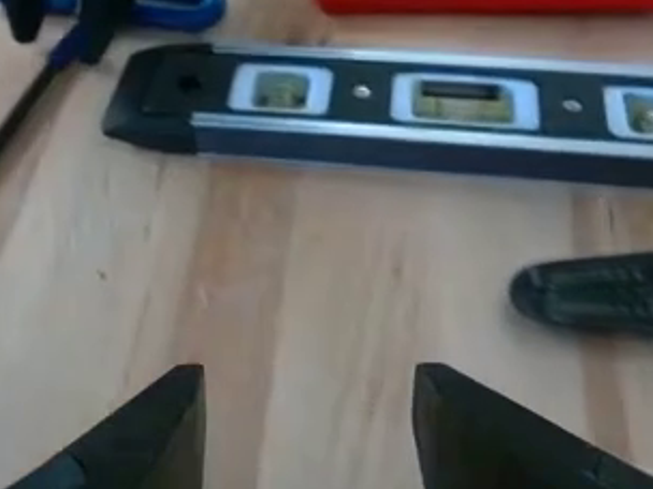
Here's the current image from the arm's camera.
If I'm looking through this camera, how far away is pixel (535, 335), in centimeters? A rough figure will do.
19 centimetres
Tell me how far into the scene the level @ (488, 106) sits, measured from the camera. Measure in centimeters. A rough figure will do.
22 centimetres
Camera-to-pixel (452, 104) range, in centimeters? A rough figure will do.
23 centimetres
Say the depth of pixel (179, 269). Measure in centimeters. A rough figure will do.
20 centimetres
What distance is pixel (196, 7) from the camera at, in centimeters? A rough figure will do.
27 centimetres
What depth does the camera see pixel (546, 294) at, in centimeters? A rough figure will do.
19 centimetres
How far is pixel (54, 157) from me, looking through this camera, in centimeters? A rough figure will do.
23 centimetres
